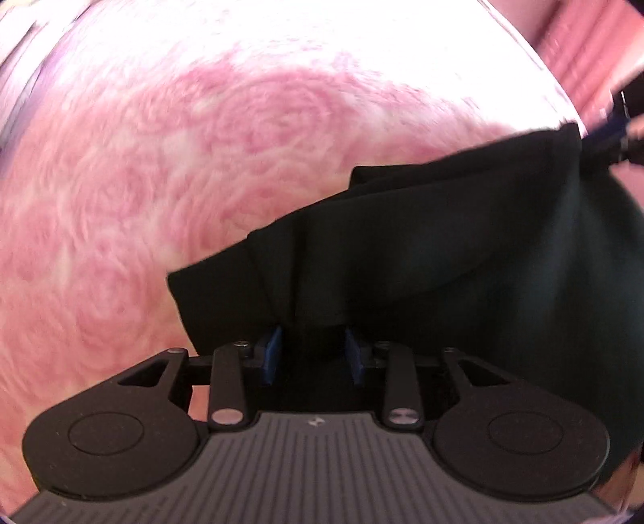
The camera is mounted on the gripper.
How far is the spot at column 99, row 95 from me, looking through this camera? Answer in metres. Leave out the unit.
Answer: 0.274
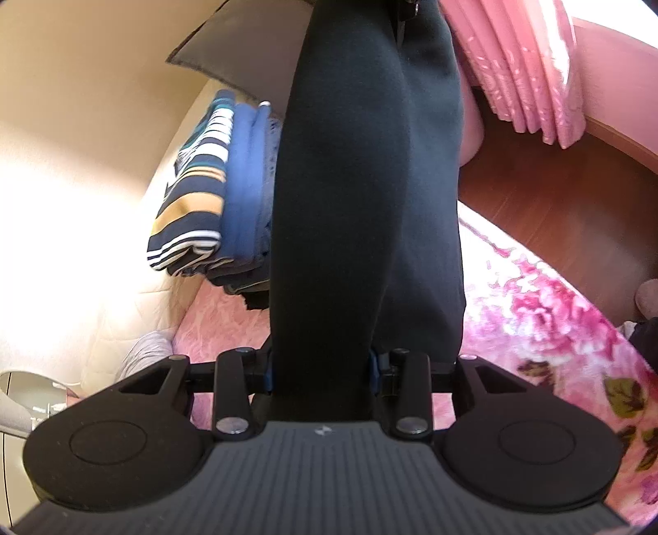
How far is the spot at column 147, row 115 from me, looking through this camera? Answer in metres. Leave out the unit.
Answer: 0.745
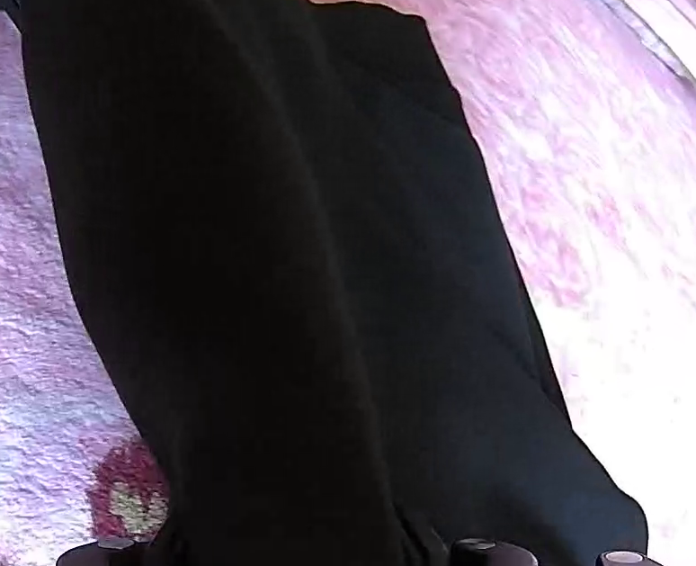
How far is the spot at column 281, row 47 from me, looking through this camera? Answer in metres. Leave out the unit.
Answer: 0.296
